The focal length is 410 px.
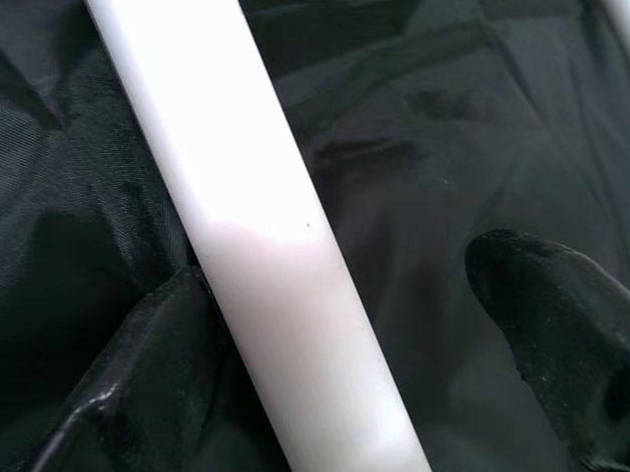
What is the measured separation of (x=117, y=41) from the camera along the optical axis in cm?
8.1

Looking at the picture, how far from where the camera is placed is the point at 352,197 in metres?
0.122

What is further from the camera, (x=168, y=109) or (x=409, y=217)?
(x=409, y=217)

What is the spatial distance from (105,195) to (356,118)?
7.6 centimetres

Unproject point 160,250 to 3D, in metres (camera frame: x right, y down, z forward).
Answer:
(-0.036, 0.003, 0.095)

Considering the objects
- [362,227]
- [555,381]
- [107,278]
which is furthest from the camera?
[362,227]

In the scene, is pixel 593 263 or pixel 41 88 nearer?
pixel 593 263

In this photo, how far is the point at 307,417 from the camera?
0.084 meters

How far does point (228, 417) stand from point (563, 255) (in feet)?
0.263

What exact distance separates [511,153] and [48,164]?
155mm

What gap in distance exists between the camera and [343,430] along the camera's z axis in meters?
0.083

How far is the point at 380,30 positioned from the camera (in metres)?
0.138

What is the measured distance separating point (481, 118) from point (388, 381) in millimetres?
112

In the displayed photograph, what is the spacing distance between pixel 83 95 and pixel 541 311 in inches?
4.23

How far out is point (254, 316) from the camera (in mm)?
83

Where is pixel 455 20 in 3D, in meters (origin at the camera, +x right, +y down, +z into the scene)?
(0.056, -0.086, 0.160)

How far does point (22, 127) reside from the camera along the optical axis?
89mm

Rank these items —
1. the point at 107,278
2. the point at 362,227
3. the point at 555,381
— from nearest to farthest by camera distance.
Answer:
the point at 555,381, the point at 107,278, the point at 362,227

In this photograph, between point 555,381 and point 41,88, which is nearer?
point 555,381

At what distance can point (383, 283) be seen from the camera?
0.394 feet

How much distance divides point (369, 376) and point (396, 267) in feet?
0.145

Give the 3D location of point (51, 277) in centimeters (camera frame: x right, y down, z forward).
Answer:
(-5.6, 0.9, 8.6)

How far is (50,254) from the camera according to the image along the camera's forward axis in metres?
0.087
